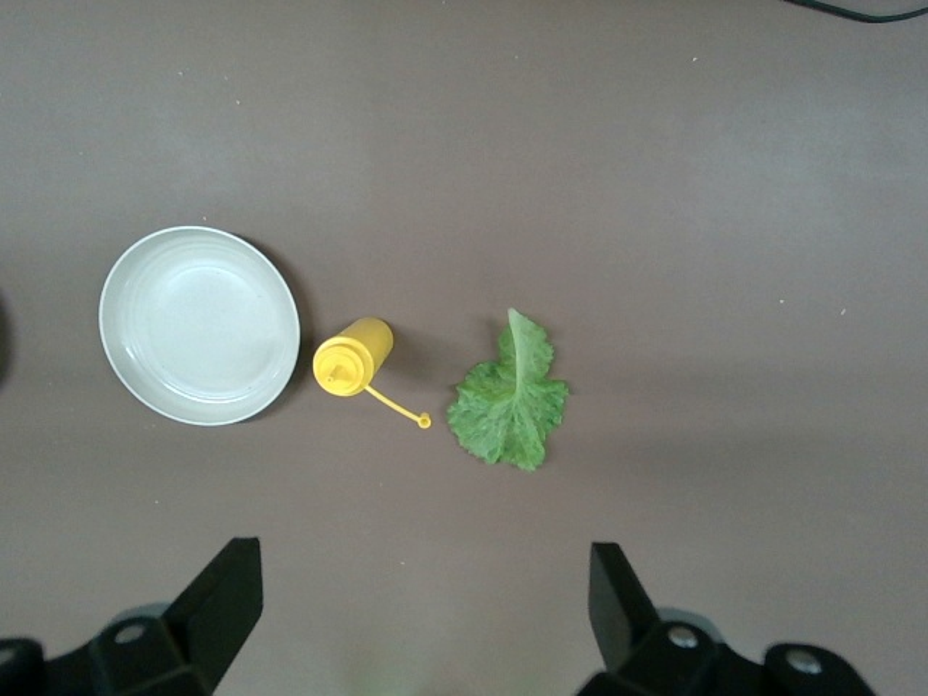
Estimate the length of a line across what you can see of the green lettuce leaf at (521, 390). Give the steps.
Real size ≈ 13.8 cm
Opposite edges: (479, 456), (550, 345)
Size in pixels = √((550 - 479)² + (456 - 345)²) = 132 px
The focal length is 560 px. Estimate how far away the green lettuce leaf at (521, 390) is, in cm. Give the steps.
Depth = focal length · real size / size in pixels = 560 · 13.8 / 132 = 58.5 cm
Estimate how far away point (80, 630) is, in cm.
64.2
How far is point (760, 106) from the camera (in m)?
0.53
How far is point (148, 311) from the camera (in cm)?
56.4
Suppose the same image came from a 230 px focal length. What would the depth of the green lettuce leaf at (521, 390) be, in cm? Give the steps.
Depth = focal length · real size / size in pixels = 230 · 13.8 / 132 = 24.0 cm
